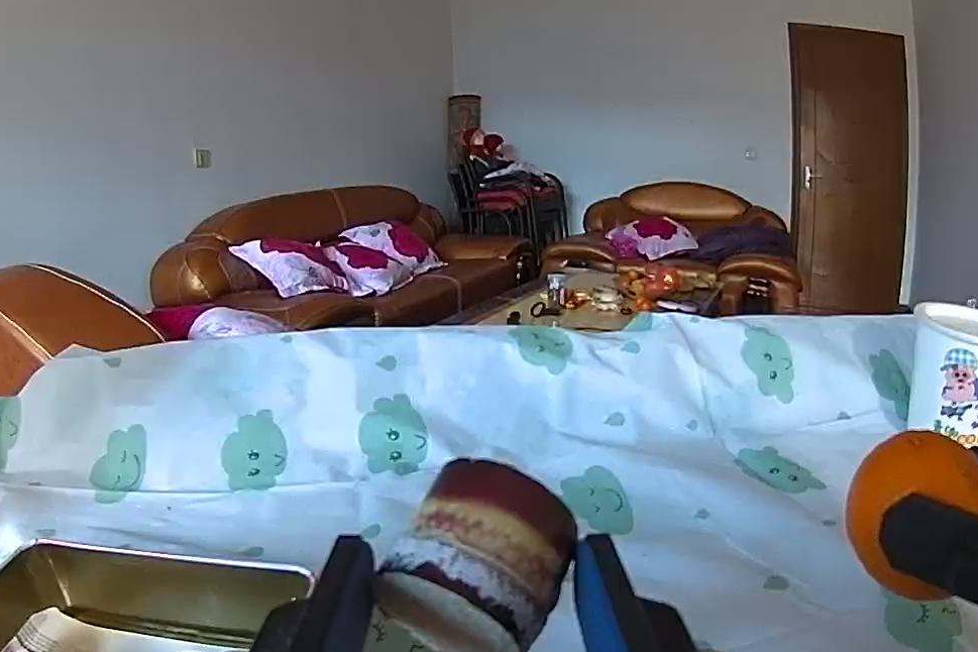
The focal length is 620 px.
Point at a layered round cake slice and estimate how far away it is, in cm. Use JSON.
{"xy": [480, 561], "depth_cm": 10.5}
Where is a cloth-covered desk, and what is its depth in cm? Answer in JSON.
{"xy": [691, 433], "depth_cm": 40.8}
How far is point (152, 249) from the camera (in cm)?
247.8
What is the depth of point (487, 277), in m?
3.26
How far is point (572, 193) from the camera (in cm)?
441.6
